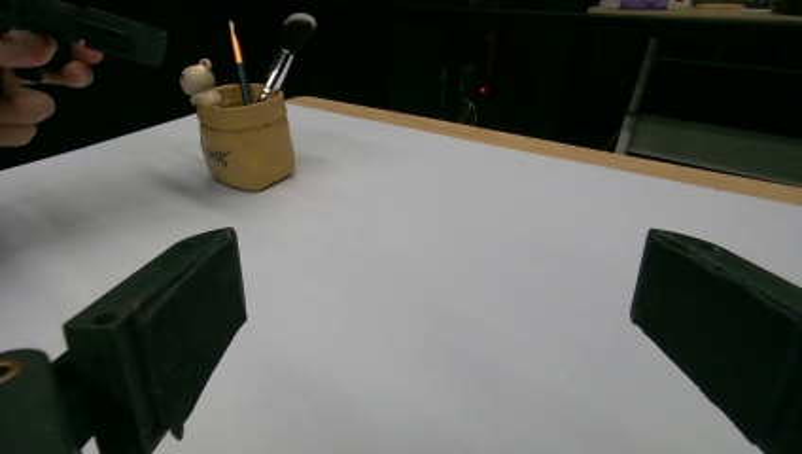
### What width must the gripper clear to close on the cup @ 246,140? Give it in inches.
approx. 3.1 inches

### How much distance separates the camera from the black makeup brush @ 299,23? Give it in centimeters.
approx. 34.6 centimeters

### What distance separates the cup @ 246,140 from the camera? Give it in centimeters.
approx. 34.2 centimeters

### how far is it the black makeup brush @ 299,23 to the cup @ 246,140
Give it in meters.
approx. 0.109 meters

